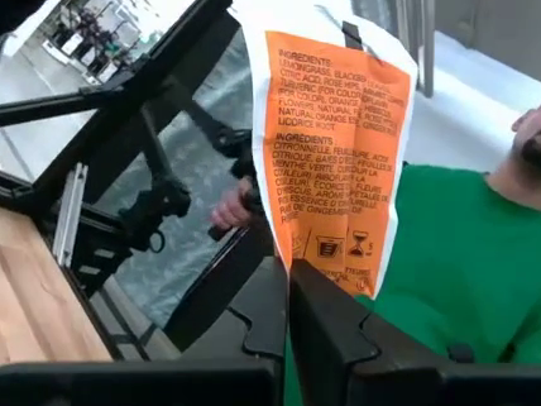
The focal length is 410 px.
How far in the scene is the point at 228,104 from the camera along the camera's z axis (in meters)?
2.621

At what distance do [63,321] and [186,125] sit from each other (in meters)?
2.329

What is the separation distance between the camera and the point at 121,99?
0.594 meters

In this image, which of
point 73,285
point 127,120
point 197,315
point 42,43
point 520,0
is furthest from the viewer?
point 42,43

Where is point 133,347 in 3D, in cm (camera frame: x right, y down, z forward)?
(-75.9, 79.7, 221.6)

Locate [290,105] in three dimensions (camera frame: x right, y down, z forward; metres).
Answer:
(0.005, -0.026, 0.110)

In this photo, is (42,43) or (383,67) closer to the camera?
(383,67)

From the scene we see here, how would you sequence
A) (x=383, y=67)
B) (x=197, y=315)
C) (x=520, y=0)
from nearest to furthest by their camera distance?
(x=383, y=67) < (x=197, y=315) < (x=520, y=0)

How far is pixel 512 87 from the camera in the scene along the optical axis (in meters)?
3.538

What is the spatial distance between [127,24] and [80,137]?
11.311 ft

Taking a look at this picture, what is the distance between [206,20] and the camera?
23.86 inches

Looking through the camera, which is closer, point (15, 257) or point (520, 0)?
point (15, 257)

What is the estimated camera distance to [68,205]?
1.941ft

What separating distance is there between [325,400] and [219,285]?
2440 millimetres

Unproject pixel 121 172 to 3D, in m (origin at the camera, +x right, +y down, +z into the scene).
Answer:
(-0.952, -0.194, 2.588)

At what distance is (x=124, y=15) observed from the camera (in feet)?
11.697

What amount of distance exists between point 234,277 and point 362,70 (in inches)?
94.06

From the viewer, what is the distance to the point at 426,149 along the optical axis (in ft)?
11.839

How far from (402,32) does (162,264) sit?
262.8 centimetres

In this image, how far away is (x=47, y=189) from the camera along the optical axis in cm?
59.7

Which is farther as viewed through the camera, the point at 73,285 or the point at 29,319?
the point at 73,285

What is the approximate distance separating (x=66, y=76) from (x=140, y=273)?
2095mm

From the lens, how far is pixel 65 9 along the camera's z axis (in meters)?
3.642
